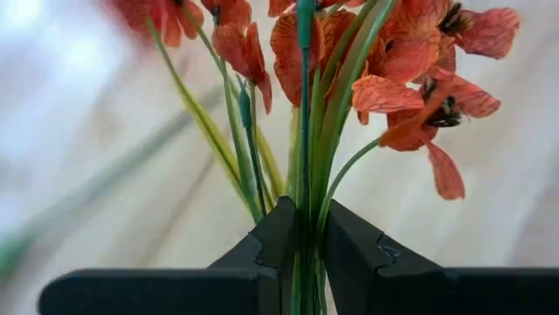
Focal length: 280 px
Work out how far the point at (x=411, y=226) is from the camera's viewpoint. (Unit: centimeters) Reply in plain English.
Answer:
The estimated depth of the point at (x=411, y=226) from the camera is 22.7 centimeters.
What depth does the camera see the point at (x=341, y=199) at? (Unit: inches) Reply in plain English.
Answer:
Along the camera's viewing axis, the point at (x=341, y=199) is 9.1 inches out.
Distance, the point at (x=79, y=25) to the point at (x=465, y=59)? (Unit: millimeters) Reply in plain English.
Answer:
The point at (x=465, y=59) lies at a distance from the point at (x=79, y=25) of about 366 millimeters.
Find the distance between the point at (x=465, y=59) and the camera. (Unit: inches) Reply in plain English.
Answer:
The z-distance from the camera to the point at (x=465, y=59) is 10.3 inches.
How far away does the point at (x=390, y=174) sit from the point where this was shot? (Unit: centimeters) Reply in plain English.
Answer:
Looking through the camera, the point at (x=390, y=174) is about 23.6 centimeters away.
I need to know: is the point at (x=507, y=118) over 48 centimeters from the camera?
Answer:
no
